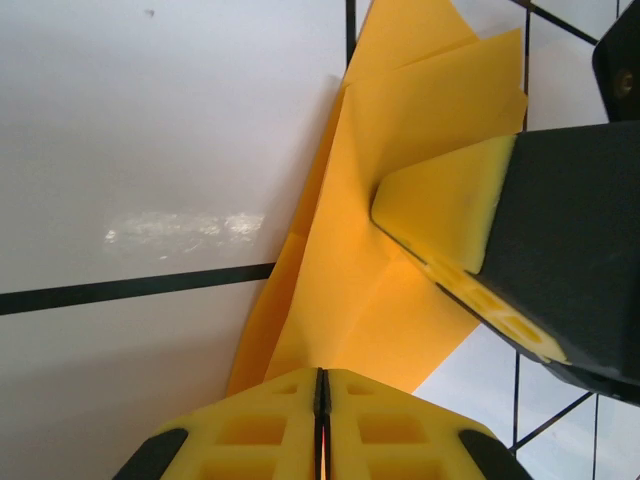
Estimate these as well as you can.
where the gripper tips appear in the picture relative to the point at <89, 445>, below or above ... Above.
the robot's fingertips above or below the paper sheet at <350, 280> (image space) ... Below.
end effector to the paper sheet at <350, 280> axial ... 0.032m.
